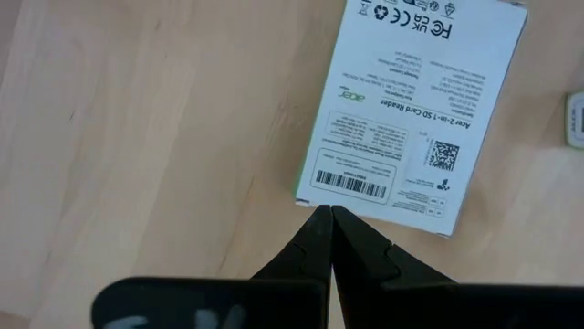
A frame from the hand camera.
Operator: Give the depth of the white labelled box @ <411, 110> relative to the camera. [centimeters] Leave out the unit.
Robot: 14.2
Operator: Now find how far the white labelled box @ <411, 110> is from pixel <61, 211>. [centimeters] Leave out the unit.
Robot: 18.6
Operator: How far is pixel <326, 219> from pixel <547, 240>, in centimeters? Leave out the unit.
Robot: 15.9
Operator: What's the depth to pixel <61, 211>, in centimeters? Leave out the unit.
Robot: 15.4
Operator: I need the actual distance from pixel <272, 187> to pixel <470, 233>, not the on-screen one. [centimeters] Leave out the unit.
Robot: 11.5
